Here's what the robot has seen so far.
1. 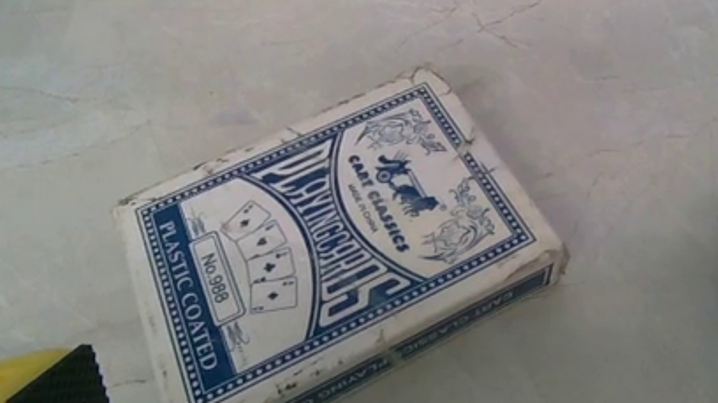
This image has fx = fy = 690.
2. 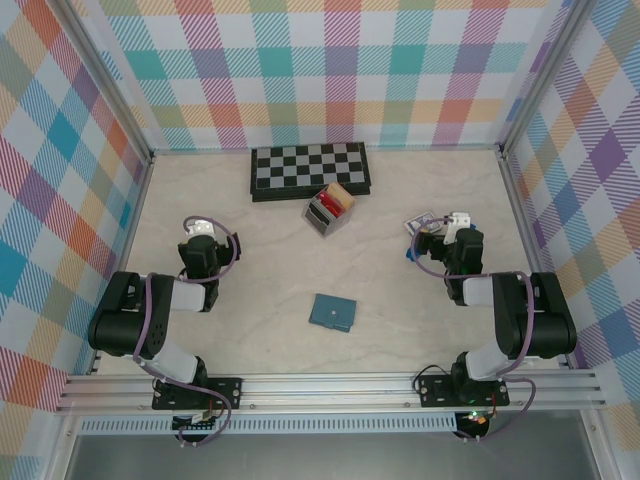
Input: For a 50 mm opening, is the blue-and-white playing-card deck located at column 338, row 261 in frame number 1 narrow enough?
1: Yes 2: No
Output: 2: No
